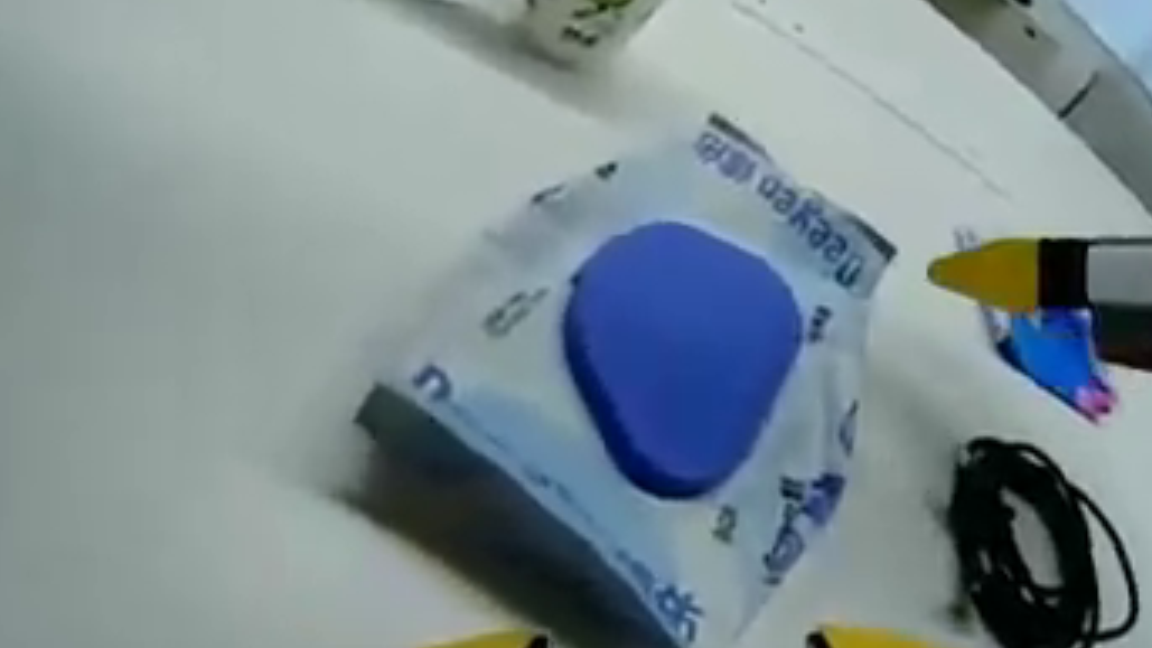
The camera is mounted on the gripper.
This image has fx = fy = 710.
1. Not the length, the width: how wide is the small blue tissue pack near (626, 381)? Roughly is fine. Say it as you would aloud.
One hundred thirty millimetres
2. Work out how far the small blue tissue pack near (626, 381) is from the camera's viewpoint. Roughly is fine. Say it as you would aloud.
One hundred ninety millimetres
